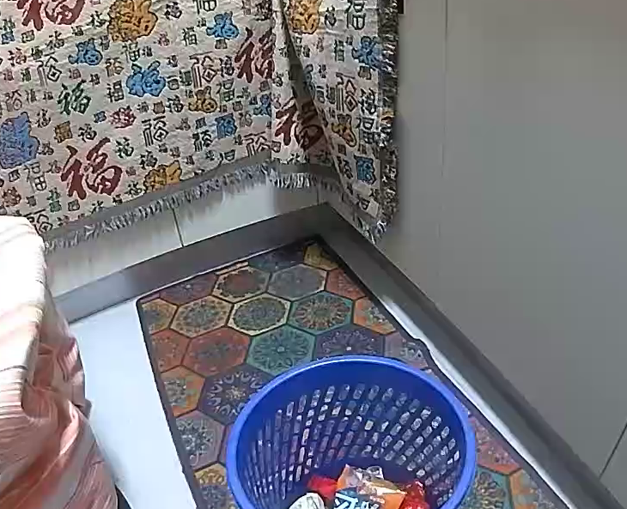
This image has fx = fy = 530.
pixel 402,125 distance to camera (centimeters) = 84.2
pixel 67,259 depth value (centimeters) = 106.0
spatial distance the colourful hexagon mat seen at 299,310 to pixel 563,374 (centimeters) = 55.8
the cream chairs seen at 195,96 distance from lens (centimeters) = not in this picture
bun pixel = not in view
the wrappers seen at 360,504 depth estimate (centimeters) = 59.9
